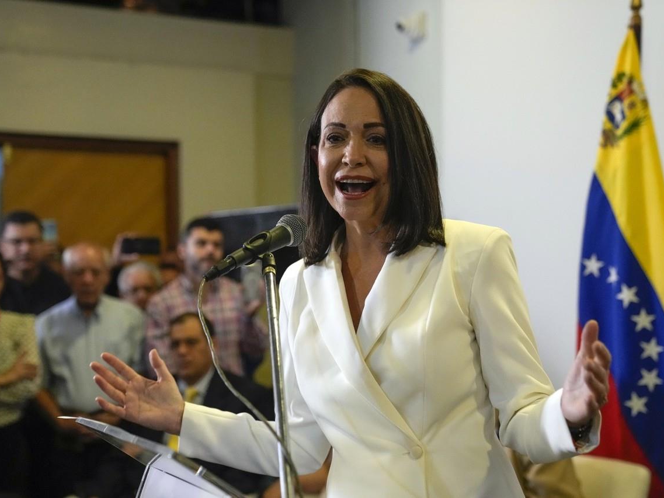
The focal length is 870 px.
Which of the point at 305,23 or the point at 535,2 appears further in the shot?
the point at 305,23

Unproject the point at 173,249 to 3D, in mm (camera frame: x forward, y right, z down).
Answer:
(6580, -1195, 0)

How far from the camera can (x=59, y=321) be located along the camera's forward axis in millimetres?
4443

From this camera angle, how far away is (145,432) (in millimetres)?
3788

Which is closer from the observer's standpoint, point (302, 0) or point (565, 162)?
point (565, 162)

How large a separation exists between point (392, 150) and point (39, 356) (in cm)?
315

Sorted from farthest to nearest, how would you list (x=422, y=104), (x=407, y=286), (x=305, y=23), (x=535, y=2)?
(x=305, y=23), (x=422, y=104), (x=535, y=2), (x=407, y=286)

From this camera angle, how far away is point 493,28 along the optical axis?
4.38m

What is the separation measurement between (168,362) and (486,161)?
1862 mm

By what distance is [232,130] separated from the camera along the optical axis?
6.79 m

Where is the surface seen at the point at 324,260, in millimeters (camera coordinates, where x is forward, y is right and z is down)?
(1765, -15, 22)

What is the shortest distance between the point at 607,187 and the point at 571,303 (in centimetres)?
70

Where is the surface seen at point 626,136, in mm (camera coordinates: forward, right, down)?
(3321, 1113, -423)

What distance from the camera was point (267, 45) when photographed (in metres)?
6.88

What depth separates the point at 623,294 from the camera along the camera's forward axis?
3275 mm

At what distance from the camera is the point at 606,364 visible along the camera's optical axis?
4.15 feet

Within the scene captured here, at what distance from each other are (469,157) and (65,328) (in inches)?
88.8

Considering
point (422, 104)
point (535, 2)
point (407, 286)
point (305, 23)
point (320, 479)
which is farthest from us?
point (305, 23)

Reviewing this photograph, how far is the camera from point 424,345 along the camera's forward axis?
1516 mm

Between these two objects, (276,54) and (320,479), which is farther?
(276,54)

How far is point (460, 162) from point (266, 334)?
4.53 feet

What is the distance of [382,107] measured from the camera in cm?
160

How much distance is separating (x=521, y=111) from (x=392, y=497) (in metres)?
2.99
